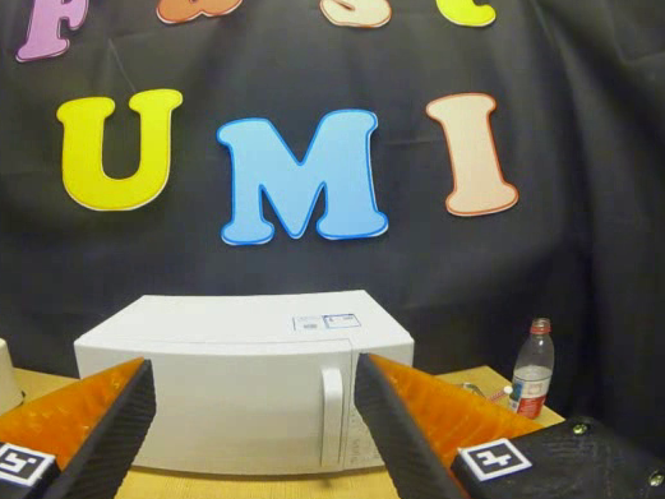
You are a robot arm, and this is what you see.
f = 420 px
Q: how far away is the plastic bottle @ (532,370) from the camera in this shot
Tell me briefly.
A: 53.5 centimeters from the camera.
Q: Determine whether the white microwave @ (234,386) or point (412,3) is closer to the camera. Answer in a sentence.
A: It's the white microwave @ (234,386).
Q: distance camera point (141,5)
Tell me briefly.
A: Close to 84.1 centimeters.
